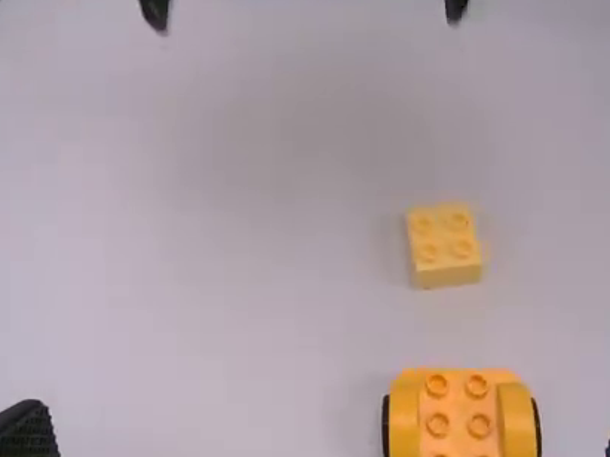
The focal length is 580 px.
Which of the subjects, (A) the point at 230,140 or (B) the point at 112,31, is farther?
(B) the point at 112,31

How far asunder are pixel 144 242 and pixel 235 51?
0.168 m

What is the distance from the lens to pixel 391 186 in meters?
0.328

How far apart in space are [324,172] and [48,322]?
0.567 ft

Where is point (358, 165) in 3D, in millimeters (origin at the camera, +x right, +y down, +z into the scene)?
(32, -37, 341)

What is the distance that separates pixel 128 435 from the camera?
27.2cm

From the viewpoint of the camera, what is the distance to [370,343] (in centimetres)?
27.6

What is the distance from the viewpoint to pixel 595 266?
0.278 metres

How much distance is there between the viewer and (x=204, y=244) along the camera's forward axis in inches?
12.90

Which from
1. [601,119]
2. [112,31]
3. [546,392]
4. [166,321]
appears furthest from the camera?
[112,31]

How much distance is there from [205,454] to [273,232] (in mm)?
120

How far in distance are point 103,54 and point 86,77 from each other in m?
0.027

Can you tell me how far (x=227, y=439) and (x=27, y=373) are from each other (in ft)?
0.379

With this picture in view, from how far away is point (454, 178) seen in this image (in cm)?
32.3

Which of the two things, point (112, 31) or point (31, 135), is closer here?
point (31, 135)

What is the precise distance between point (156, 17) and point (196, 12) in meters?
0.297

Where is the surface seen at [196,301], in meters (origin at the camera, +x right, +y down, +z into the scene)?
(-0.056, 0.038, 0.307)

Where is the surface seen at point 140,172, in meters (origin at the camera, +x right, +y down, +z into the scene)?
(-0.104, -0.035, 0.370)

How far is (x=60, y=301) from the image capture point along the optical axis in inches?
12.72

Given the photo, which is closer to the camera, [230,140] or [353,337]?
[353,337]

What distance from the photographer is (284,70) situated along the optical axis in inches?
15.83

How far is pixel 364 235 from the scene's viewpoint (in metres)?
0.312

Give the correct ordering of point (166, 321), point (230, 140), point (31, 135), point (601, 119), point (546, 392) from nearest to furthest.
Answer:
point (546, 392), point (166, 321), point (601, 119), point (230, 140), point (31, 135)
